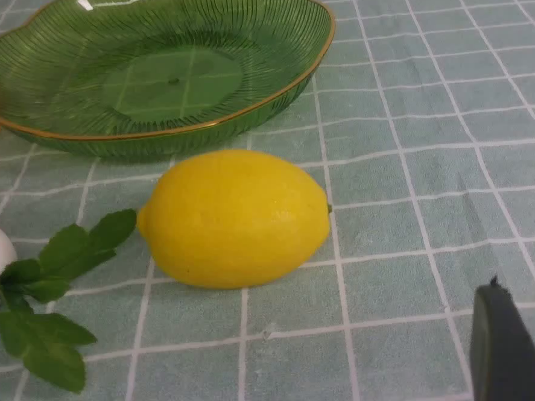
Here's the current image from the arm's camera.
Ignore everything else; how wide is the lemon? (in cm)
8.6 centimetres
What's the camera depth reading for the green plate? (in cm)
44.4 centimetres
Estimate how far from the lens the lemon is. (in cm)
23.4 centimetres
